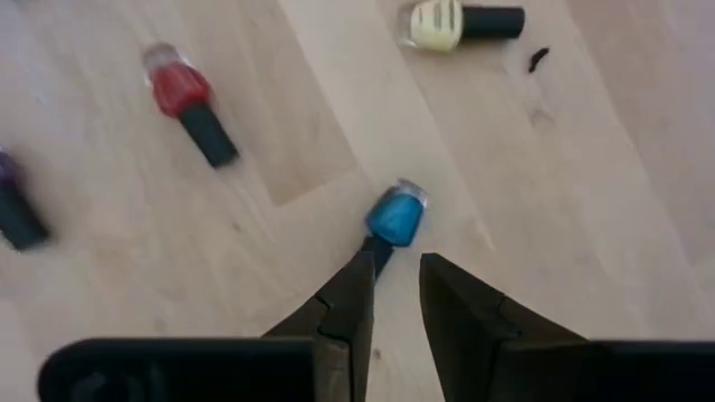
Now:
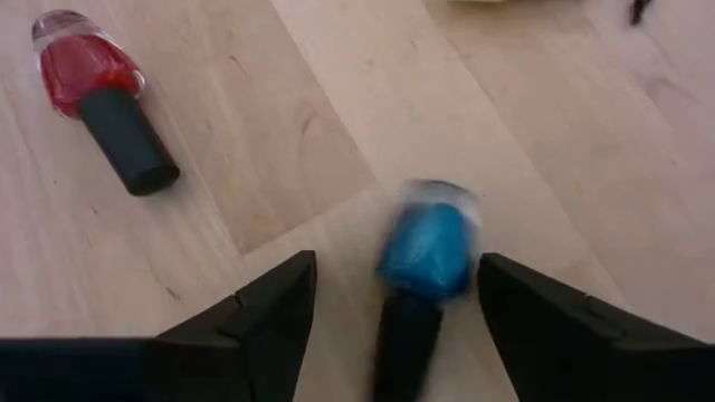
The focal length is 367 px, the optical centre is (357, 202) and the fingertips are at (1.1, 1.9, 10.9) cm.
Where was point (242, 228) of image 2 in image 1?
[276, 190]
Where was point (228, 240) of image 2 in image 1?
[268, 198]
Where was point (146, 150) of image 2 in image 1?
[221, 143]
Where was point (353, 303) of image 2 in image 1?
[341, 235]
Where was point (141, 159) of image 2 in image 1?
[218, 148]
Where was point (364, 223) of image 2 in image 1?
[350, 191]
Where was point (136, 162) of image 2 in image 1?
[216, 150]
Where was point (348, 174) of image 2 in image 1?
[341, 160]
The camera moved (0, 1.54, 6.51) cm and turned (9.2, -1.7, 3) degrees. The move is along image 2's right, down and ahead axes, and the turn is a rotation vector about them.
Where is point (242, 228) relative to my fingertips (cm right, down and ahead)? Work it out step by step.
In image 1: (276, 190)
Lens distortion: small
With the camera's turn undone = (276, 190) rotated by (-9.2, 1.7, -3) degrees = (288, 253)
Disparity in x = 288 − 242 = 46 px
Pixels from centre = 288 − 357 = -69 px
Depth = (focal length × move right − pixels from centre × move ahead) / disparity = (367 × 0 − (-69) × 6.51) / 46 = (0 − (-449.19)) / 46 = 449.19 / 46 = 9.8 cm
Right of the camera = (x − centre x) × depth / focal length = (242 − 357) × 9.8 / 367 = -3.1 cm
Down from the camera = (y − centre y) × depth / focal length = (228 − 202) × 9.8 / 367 = 0.7 cm
Offset = (right, down, depth) − fingertips = (-3.1, 0.7, 9.8) − (1.1, 1.9, 10.9) = (-4.2, -1.2, -1.1) cm
If I closed now, would that point be between the fingertips? maybe
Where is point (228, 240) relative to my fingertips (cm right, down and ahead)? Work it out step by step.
In image 1: (268, 198)
Lens distortion: small
With the camera's turn undone = (268, 198) rotated by (-9.2, 1.7, -3) degrees = (280, 262)
Disparity in x = 280 − 228 = 52 px
Pixels from centre = 280 − 357 = -77 px
Depth = (focal length × move right − pixels from centre × move ahead) / disparity = (367 × 0 − (-77) × 6.51) / 52 = (0 − (-501.27)) / 52 = 501.27 / 52 = 9.6 cm
Right of the camera = (x − centre x) × depth / focal length = (228 − 357) × 9.6 / 367 = -3.4 cm
Down from the camera = (y − centre y) × depth / focal length = (240 − 202) × 9.6 / 367 = 1.0 cm
Offset = (right, down, depth) − fingertips = (-3.4, 1.0, 9.6) − (1.1, 1.9, 10.9) = (-4.5, -0.9, -1.3) cm
If I closed now, would that point be between the fingertips? maybe
